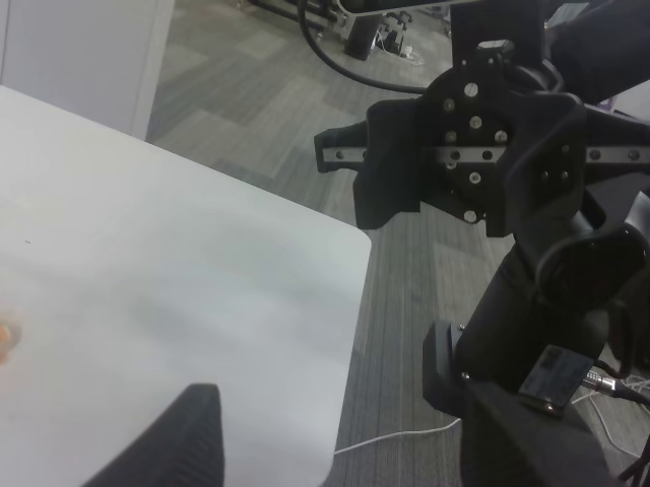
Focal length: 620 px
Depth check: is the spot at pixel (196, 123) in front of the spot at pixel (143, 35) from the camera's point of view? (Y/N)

N

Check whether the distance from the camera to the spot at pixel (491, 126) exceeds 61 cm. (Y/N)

N

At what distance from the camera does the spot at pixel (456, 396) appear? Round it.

47 cm

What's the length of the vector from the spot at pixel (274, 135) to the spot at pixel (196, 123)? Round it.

36 cm

